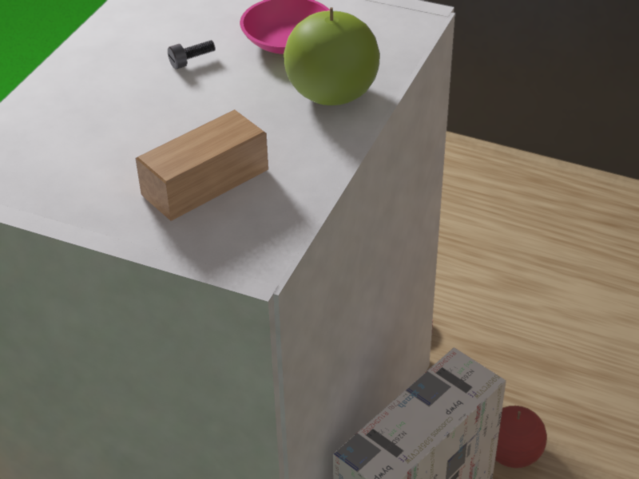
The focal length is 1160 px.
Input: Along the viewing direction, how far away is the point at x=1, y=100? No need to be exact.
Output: Somewhere near 110 inches.
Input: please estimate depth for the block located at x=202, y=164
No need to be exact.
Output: 31 inches or so.
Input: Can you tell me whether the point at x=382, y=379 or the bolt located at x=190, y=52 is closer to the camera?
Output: The bolt located at x=190, y=52, I think.
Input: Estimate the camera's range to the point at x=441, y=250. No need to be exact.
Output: I'd say 56 inches.
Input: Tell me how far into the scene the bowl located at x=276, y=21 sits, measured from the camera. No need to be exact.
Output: It's roughly 38 inches from the lens.
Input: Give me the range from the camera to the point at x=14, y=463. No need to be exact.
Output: The point at x=14, y=463 sits about 40 inches away.
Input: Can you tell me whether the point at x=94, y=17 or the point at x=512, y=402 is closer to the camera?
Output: Closer: the point at x=94, y=17
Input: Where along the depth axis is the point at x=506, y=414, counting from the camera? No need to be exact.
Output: 46 inches from the camera.
